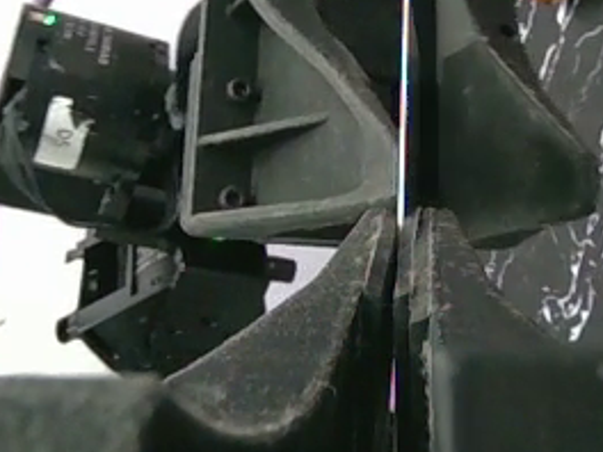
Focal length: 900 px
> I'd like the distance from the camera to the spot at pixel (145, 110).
Roughly 32 cm.
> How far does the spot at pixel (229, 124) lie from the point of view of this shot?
Roughly 24 cm.
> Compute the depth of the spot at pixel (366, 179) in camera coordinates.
Roughly 19 cm.
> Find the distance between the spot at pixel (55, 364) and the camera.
Roughly 40 cm.
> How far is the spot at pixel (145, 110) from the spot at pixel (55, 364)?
Roughly 13 cm.
